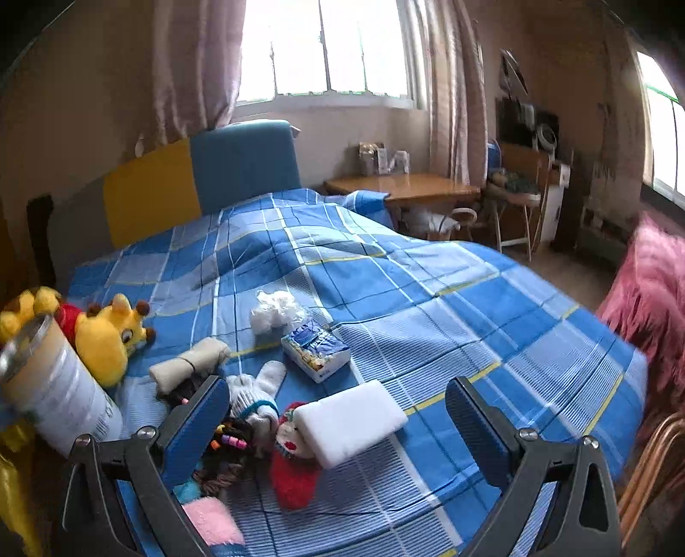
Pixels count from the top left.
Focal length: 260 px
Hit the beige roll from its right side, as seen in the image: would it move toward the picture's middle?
No.
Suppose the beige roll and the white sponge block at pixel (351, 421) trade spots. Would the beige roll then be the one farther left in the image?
No.
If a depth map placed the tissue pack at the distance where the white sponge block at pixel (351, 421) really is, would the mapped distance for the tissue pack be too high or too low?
Too low.
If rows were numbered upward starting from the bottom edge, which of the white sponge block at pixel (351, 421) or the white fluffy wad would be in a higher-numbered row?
The white fluffy wad.
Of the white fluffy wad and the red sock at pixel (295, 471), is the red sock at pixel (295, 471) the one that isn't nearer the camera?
No.
